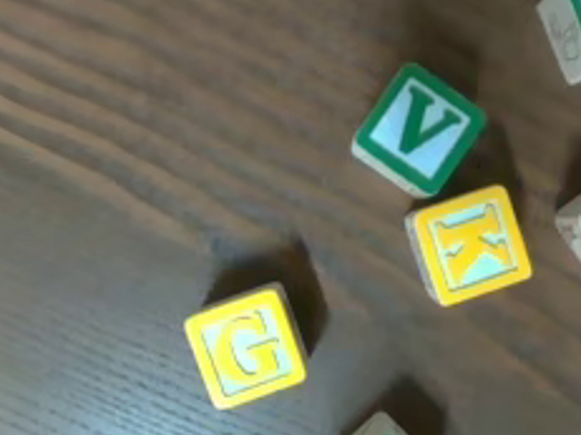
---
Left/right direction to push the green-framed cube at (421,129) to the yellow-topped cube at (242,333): left.
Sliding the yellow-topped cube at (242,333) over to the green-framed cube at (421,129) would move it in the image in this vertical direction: up.
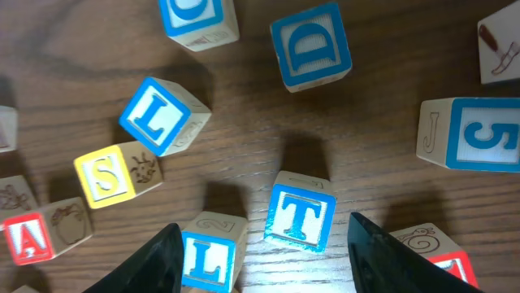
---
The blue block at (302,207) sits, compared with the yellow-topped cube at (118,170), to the right in the photo.
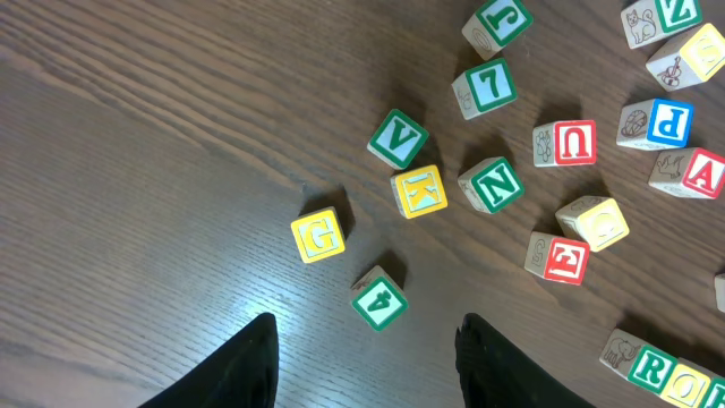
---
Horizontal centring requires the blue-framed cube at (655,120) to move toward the left.
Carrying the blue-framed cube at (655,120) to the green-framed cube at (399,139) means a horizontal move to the left in the frame.
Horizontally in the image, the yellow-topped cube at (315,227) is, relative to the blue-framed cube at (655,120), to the left.
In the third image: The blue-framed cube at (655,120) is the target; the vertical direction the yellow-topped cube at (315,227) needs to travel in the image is up.
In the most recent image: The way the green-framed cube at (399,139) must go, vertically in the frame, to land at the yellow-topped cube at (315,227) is down.
